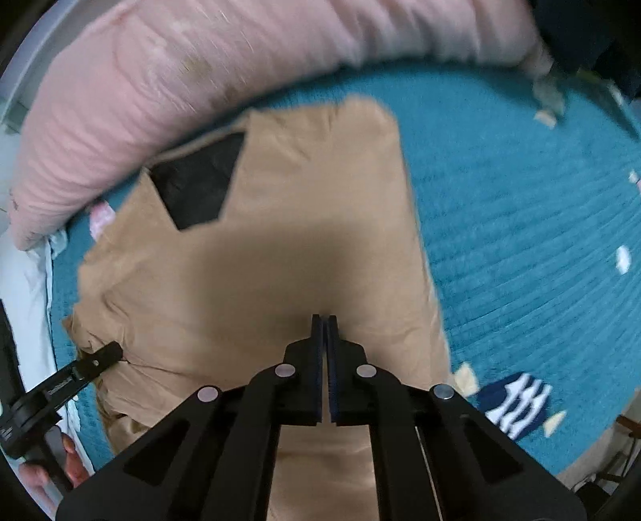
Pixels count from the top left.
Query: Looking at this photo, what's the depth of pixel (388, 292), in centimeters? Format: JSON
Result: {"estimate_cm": 15.7}
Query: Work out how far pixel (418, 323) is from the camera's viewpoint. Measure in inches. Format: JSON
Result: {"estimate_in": 5.9}
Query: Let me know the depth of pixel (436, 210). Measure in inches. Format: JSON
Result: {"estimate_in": 7.3}
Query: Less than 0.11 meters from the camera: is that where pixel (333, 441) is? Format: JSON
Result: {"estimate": false}
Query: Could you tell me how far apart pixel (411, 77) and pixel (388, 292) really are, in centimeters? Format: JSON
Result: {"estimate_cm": 25.2}
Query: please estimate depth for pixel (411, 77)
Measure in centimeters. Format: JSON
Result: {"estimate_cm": 21.7}
